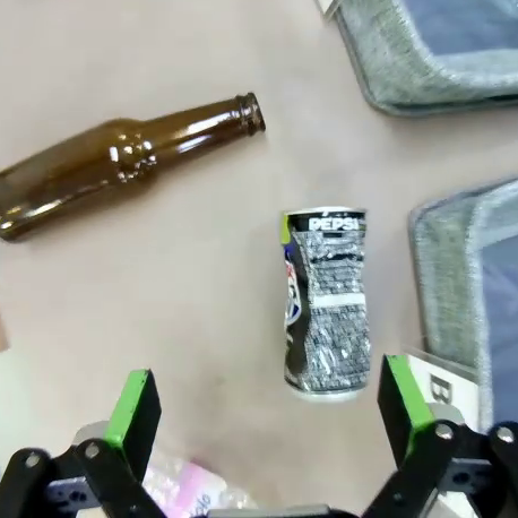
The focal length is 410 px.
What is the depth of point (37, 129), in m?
0.286
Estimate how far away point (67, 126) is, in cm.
28.2
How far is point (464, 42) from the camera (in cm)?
22.5
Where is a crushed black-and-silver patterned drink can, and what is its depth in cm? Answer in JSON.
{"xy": [322, 238], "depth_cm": 21.4}
